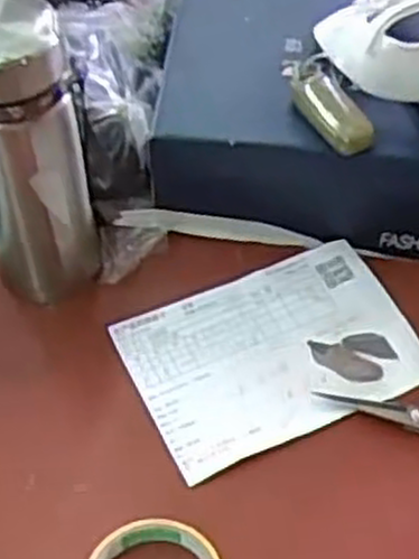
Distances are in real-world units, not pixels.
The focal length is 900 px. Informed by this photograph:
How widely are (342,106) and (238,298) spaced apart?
6.44 inches

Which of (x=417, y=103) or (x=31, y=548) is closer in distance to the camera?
(x=31, y=548)

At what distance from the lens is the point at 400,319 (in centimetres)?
68.7

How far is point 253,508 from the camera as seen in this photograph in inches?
22.95

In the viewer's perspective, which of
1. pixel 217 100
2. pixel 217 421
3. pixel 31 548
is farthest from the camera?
pixel 217 100

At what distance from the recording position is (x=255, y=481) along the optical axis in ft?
1.960

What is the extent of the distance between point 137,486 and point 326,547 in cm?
13.3

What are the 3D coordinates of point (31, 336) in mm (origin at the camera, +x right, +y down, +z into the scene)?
(-137, 45, 700)

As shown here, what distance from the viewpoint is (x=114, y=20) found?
88.4cm

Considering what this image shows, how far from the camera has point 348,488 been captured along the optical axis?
591 mm

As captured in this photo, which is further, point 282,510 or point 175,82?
point 175,82

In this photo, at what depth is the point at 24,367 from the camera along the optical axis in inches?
26.86

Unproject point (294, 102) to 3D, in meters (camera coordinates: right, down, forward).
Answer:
(0.066, -0.137, 0.708)

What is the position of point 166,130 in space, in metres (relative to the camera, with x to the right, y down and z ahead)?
(-0.032, -0.110, 0.680)

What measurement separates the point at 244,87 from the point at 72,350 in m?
0.243

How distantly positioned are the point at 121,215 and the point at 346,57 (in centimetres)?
21.4

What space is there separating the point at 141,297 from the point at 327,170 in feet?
0.569

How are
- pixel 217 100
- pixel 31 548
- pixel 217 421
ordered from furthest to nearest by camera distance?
1. pixel 217 100
2. pixel 217 421
3. pixel 31 548

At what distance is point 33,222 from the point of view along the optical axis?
25.32 inches

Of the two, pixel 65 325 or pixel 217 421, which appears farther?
pixel 65 325

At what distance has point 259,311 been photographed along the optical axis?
0.693m

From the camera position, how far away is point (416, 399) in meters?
0.635

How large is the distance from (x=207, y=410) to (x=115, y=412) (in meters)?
0.068
